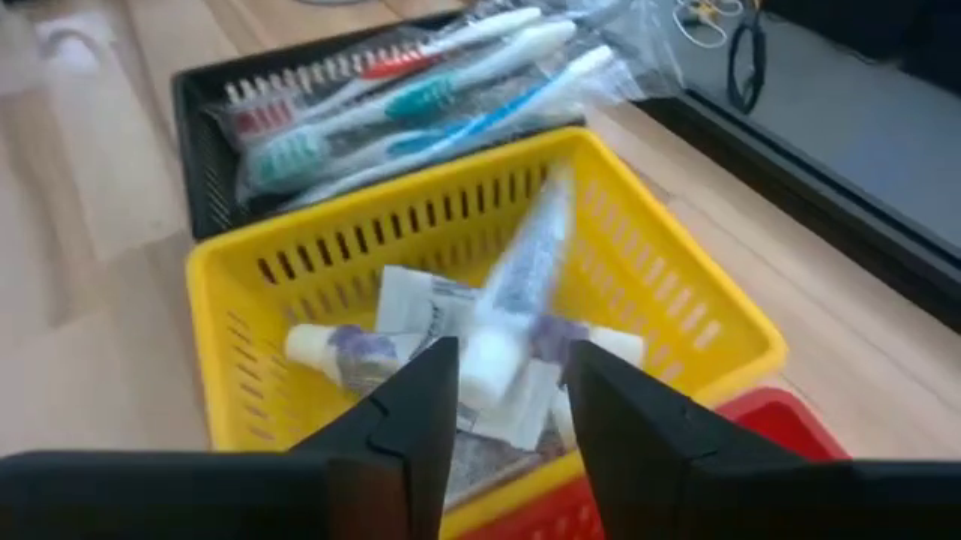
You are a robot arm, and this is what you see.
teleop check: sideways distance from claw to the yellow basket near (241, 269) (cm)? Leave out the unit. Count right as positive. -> -9.2
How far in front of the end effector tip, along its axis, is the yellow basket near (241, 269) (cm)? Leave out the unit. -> 6.0
